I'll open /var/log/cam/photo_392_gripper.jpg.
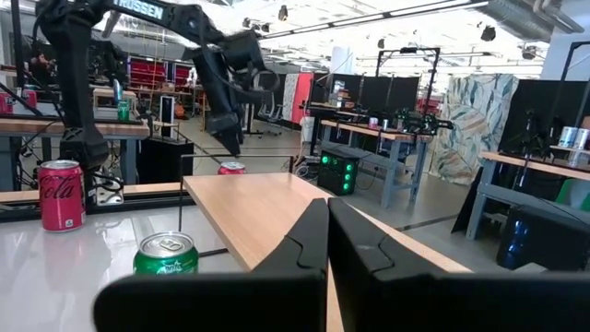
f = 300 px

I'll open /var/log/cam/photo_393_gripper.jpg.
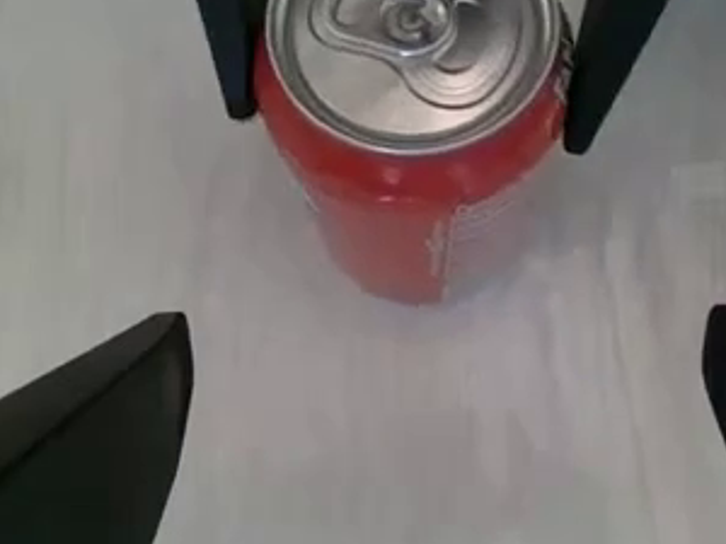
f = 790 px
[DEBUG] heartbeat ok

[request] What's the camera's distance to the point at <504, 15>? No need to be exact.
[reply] 14 centimeters
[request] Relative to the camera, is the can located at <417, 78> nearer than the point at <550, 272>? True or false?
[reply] true
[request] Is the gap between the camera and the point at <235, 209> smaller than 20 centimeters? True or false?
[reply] false
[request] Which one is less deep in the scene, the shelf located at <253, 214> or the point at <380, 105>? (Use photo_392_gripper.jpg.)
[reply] the shelf located at <253, 214>
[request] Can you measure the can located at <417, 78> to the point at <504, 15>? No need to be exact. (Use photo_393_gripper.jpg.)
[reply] 2 centimeters
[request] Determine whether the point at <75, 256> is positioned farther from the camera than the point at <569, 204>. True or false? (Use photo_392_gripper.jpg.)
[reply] false
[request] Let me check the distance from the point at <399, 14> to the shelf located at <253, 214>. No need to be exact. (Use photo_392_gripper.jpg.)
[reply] 548 centimeters
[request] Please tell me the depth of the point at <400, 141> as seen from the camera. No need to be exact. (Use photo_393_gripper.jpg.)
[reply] 14 centimeters
